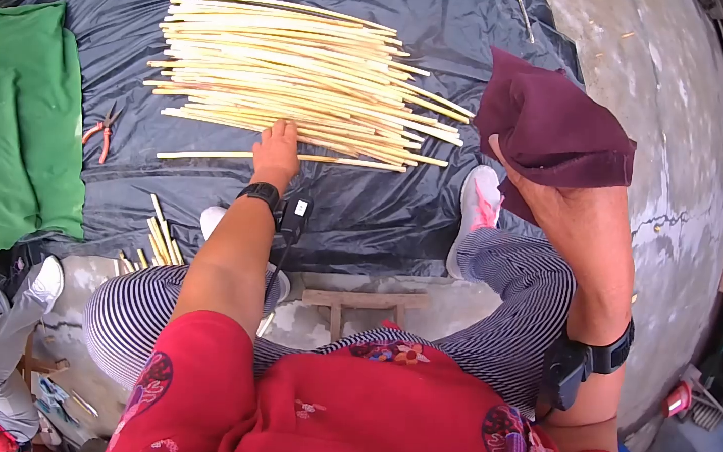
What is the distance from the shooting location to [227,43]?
0.502 metres

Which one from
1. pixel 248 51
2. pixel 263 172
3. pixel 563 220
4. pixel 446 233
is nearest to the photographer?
pixel 563 220

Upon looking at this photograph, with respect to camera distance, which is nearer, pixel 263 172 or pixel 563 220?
pixel 563 220

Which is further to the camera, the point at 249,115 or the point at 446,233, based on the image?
the point at 446,233

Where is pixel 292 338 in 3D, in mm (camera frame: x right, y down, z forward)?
(-163, 277, 713)

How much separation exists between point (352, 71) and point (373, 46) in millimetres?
71

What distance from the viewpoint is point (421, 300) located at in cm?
72.0

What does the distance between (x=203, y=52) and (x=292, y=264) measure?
498 mm

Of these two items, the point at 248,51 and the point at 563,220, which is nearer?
the point at 563,220

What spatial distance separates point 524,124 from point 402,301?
620 millimetres

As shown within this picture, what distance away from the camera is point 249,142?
0.598m

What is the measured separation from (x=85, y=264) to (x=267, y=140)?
2.257ft

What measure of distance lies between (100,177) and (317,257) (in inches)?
23.01

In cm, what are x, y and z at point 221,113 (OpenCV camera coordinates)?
(-27.9, -23.0, 55.7)

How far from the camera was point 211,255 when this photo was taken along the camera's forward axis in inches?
10.95

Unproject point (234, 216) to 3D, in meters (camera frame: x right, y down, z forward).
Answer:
(-0.142, -0.010, 0.330)

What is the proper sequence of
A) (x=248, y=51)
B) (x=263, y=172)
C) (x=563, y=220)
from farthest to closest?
(x=248, y=51)
(x=263, y=172)
(x=563, y=220)

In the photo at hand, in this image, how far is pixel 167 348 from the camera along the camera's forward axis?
7.26 inches

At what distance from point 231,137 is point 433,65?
0.464 metres

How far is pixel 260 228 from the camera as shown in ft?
1.152

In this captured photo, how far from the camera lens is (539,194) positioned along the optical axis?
0.533 ft

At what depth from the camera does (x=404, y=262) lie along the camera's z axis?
691 millimetres

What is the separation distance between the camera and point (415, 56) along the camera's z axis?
1.943 ft
